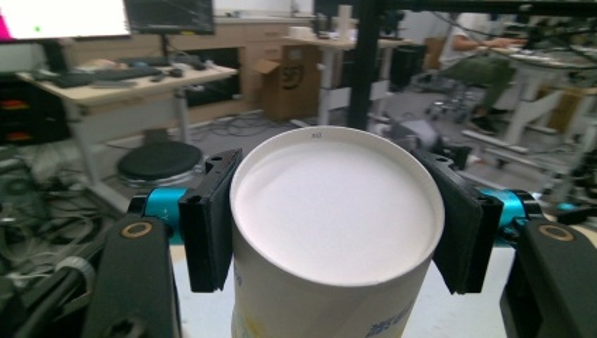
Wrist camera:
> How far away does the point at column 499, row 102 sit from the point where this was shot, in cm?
331.3 cm
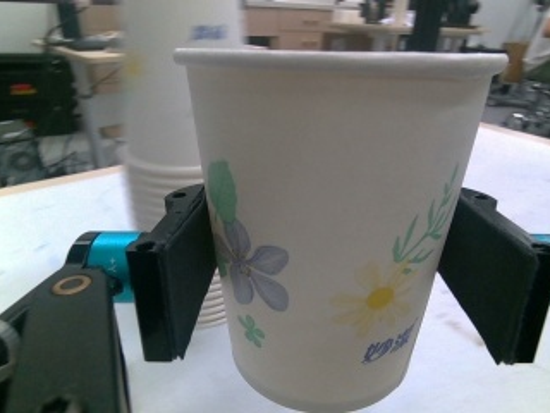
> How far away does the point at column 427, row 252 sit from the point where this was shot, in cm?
7.8 cm
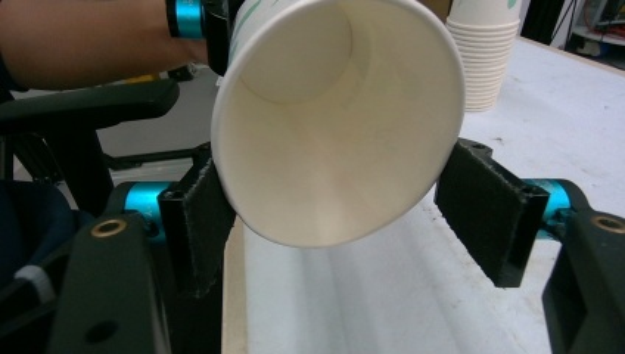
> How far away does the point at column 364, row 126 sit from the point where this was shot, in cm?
12.2 cm
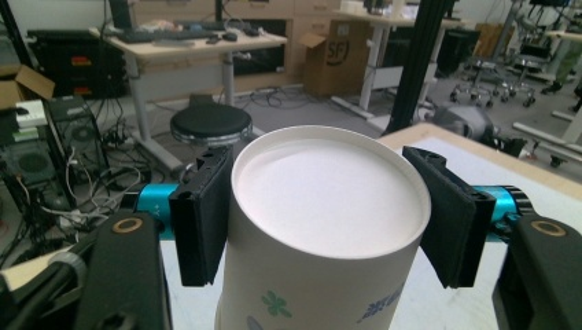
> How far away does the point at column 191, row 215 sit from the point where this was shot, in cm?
7.2 cm
